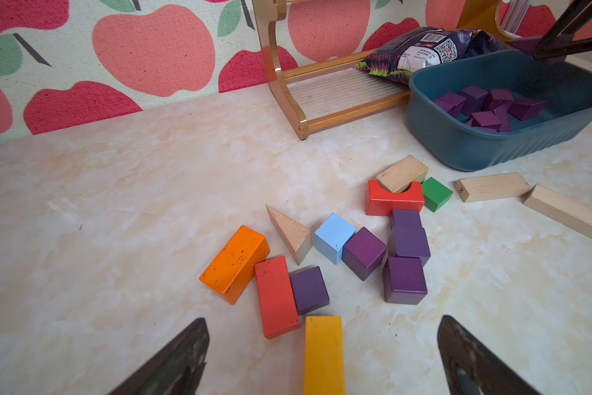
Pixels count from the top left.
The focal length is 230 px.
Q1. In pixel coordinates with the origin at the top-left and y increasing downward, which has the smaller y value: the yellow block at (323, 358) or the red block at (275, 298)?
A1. the red block

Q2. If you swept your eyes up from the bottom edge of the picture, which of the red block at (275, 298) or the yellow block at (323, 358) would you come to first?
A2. the yellow block

